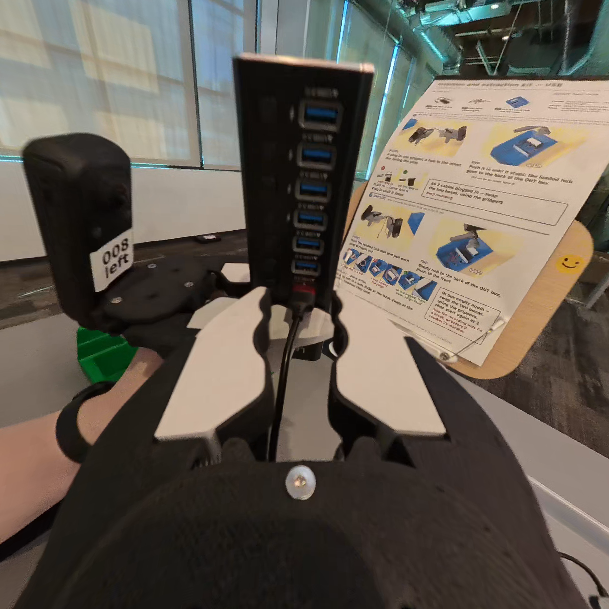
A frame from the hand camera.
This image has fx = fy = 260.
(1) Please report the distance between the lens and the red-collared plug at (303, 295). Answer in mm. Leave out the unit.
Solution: 147
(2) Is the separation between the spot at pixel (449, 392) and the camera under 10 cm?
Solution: Yes.
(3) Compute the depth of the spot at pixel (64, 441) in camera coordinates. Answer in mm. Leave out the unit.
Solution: 190
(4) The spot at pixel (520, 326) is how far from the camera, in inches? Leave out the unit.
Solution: 13.3
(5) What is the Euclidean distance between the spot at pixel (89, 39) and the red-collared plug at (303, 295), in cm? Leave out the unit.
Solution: 299.0
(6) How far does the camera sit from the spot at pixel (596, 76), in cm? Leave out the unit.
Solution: 35.5
